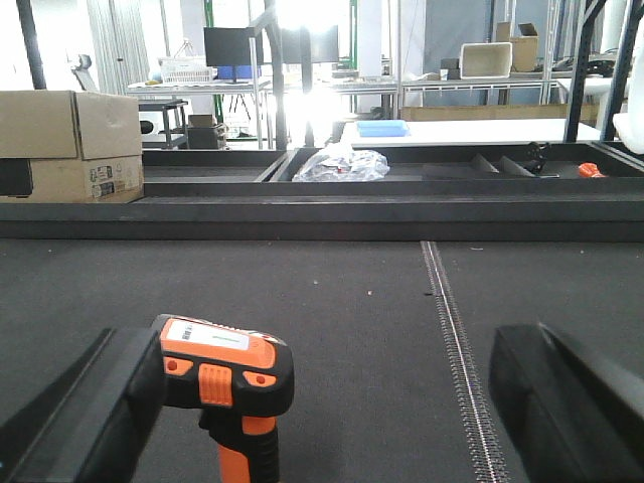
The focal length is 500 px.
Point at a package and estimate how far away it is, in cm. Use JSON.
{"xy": [334, 163], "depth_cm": 166.7}
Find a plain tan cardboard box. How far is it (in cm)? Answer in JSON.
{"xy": [76, 138], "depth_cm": 98.5}
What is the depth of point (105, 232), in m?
1.015
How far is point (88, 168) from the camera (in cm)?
102.0
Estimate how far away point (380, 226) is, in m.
0.951
